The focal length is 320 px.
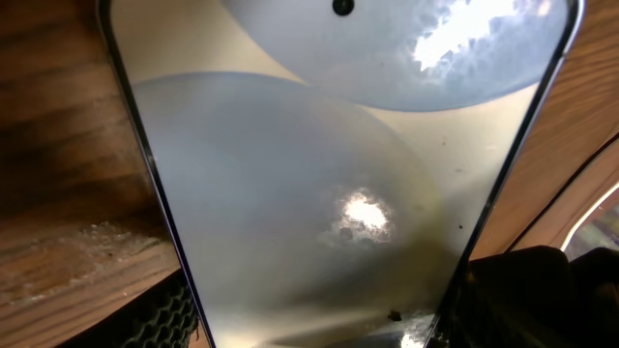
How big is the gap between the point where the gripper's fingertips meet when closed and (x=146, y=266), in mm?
54

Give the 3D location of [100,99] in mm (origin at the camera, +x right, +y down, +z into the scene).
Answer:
(-46, -17, 68)

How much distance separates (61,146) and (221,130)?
4.0cm

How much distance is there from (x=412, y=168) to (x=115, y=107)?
67 mm

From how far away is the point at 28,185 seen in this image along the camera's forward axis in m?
0.071

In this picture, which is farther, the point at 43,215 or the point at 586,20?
the point at 586,20

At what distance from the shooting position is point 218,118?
0.059 m

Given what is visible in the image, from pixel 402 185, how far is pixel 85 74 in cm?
7.0

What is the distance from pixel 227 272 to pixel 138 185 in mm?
34

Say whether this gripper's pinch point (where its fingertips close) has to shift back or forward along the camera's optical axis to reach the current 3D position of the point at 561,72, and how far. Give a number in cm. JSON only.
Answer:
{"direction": "forward", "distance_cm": 7.0}

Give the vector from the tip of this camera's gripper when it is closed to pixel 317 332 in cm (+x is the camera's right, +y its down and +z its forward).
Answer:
(0.3, 1.5, 0.2)

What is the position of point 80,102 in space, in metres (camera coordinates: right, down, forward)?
(-0.049, -0.015, 0.066)

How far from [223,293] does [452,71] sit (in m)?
0.076

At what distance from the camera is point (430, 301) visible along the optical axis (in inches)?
3.58

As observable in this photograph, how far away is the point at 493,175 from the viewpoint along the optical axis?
66mm

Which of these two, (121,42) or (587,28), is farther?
(587,28)

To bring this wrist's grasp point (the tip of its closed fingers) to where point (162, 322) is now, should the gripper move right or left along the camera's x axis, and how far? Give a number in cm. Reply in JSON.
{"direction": "left", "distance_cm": 3.3}

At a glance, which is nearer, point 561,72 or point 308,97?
point 308,97

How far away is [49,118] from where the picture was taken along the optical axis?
0.065 meters

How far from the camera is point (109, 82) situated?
0.220ft

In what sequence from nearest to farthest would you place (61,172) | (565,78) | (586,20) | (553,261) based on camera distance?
(61,172) < (553,261) < (586,20) < (565,78)

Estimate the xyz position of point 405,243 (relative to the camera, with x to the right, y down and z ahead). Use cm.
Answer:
(2.3, 1.7, 7.7)

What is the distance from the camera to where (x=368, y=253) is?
3.09 inches

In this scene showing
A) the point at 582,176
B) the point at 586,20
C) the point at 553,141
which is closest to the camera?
the point at 586,20

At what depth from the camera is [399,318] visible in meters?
0.094

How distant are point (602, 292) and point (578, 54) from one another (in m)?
0.124

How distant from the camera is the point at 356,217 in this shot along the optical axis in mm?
72
